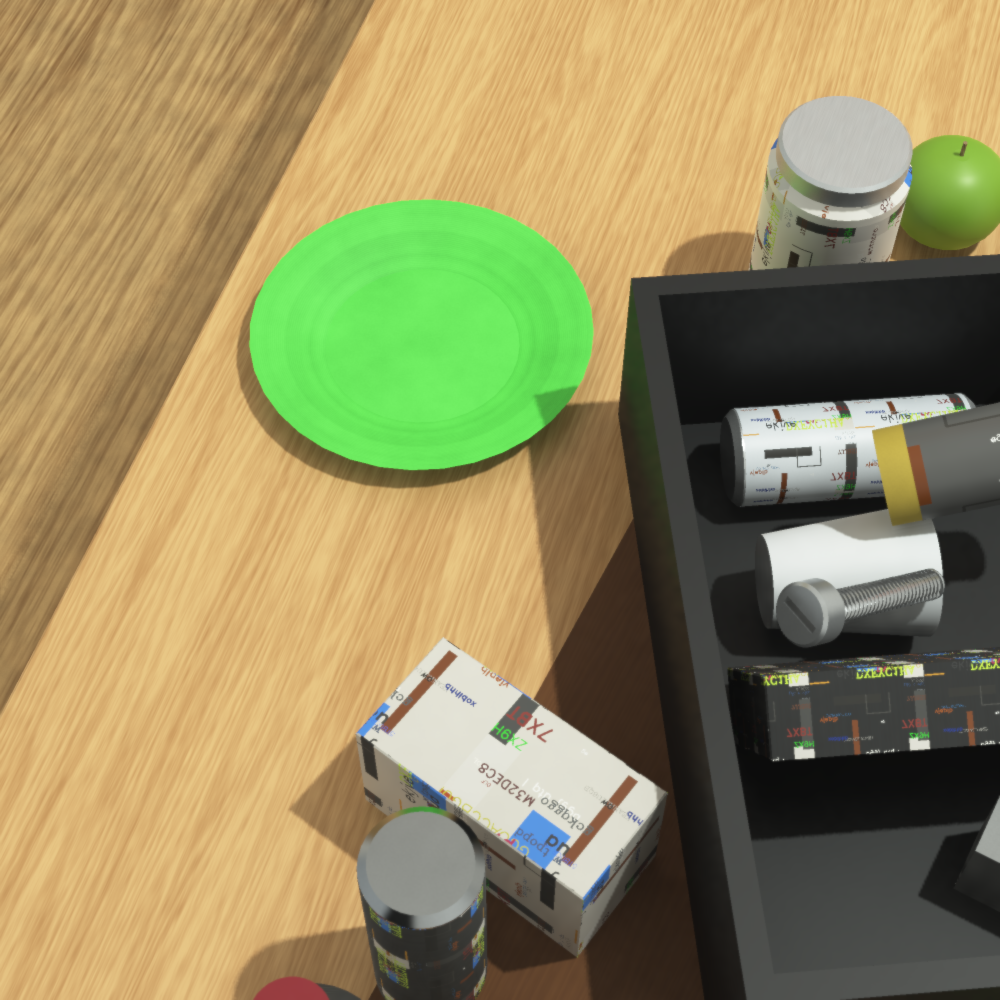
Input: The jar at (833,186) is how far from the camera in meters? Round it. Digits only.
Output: 0.94
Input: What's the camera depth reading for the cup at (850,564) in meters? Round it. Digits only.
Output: 0.89
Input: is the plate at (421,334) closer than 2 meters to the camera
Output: yep
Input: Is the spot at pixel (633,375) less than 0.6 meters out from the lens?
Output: nope
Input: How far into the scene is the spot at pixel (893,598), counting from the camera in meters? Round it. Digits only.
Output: 0.85
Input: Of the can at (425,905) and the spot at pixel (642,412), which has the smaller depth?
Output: can at (425,905)
